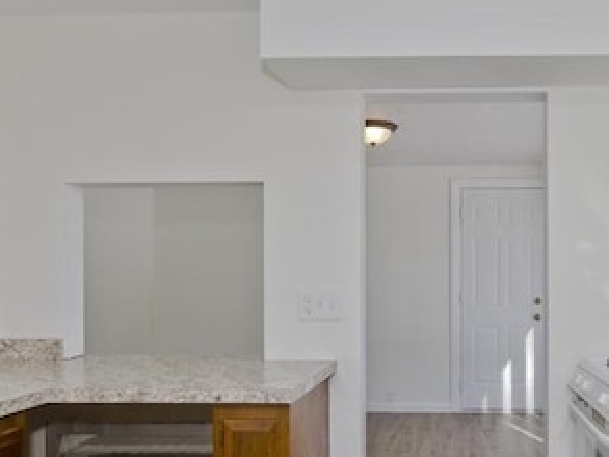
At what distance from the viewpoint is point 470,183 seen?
19.1 feet

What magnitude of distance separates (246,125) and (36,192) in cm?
91

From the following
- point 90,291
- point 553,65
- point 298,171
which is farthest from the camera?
point 90,291

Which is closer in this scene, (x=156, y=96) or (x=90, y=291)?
(x=156, y=96)

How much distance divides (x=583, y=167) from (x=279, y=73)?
1226 mm

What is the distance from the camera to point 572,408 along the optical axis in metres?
2.36

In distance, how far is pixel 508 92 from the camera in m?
2.64

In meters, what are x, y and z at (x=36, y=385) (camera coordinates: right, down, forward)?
(-0.81, 0.49, 2.25)

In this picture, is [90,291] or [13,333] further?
[90,291]

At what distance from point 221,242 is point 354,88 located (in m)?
2.43

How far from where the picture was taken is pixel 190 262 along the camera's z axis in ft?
16.3

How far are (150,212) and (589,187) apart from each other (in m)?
3.32

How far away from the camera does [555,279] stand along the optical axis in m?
2.53

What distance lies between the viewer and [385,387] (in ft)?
19.5

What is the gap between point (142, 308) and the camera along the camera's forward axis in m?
4.99

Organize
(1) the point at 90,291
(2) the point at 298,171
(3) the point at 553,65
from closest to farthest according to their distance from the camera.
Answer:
(3) the point at 553,65, (2) the point at 298,171, (1) the point at 90,291

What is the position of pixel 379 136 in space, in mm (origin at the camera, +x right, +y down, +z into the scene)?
(462, -549, 4024)

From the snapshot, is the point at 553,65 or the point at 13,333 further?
the point at 13,333

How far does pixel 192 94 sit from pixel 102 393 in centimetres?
130

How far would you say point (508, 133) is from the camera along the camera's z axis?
466 centimetres

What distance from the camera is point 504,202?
227 inches

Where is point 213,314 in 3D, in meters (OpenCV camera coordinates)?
(-0.61, 0.62, 4.91)

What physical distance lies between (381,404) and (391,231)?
1.56 meters
